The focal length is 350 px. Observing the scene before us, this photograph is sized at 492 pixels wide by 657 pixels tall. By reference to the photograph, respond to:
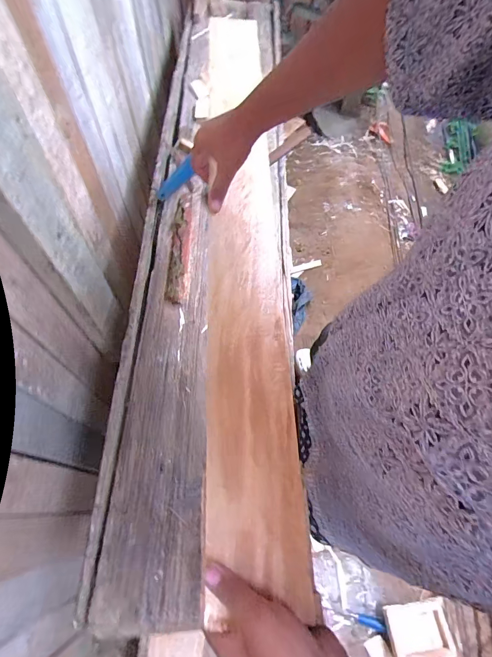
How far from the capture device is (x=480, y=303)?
0.19 m

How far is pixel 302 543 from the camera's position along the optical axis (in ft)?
1.11

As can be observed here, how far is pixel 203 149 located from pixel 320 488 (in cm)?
50.1

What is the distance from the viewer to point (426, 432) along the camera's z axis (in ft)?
0.67

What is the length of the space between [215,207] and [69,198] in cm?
36.2

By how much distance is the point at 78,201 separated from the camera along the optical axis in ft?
2.44

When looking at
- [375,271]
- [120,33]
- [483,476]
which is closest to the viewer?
[483,476]

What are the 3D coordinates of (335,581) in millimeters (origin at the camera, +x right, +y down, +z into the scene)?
(270, 764, 1071)

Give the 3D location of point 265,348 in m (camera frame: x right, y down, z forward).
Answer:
(0.023, 0.024, 0.426)

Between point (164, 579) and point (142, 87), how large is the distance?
1.35 m

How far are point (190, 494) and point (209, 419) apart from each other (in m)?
0.26

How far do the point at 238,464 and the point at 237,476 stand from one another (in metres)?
0.01

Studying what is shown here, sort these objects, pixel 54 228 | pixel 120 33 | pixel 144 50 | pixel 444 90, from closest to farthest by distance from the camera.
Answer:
pixel 444 90
pixel 54 228
pixel 120 33
pixel 144 50

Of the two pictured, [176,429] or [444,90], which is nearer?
[444,90]

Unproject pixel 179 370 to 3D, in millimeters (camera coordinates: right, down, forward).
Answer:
(-128, 81, 683)

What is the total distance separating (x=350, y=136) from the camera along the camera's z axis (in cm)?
202.3

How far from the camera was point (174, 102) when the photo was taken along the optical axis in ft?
3.44

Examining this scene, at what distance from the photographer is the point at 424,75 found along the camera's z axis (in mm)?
298

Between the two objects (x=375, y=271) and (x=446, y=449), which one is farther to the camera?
(x=375, y=271)

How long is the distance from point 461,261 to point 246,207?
37.1 cm

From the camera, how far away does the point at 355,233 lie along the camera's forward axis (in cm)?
158.2

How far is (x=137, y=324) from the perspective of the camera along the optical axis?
0.72 m
